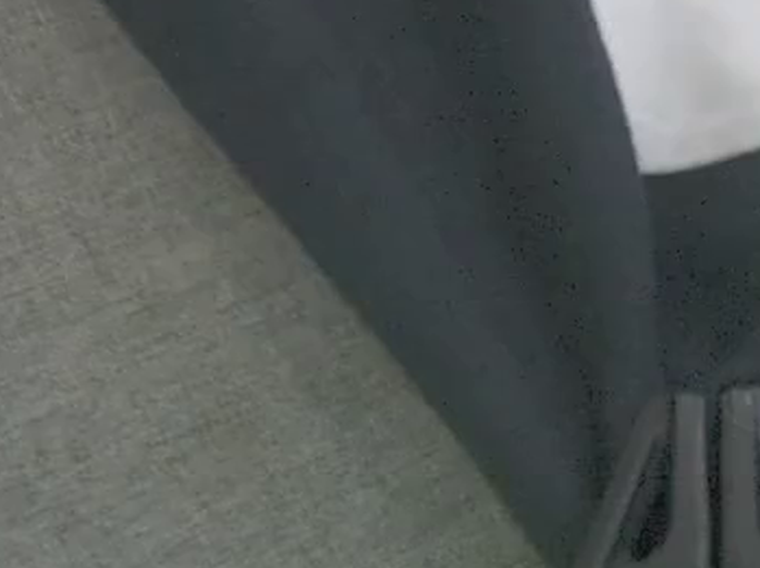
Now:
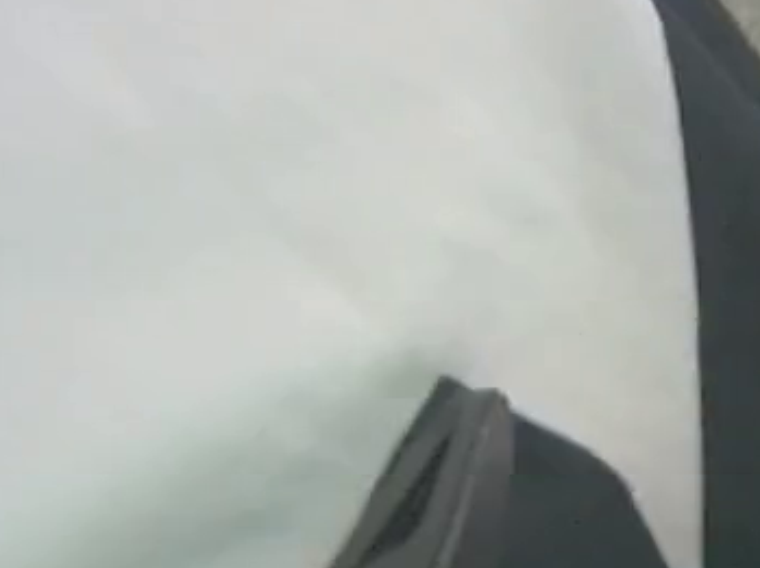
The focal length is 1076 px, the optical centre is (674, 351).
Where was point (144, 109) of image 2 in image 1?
out of view
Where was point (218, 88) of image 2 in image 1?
out of view
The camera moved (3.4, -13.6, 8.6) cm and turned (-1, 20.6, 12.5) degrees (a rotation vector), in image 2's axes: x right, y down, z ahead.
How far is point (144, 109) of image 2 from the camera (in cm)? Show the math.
In image 1: out of view, so can't triangulate
Depth: about 13.3 cm
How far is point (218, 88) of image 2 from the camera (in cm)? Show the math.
In image 1: out of view, so can't triangulate
Depth: about 13.9 cm
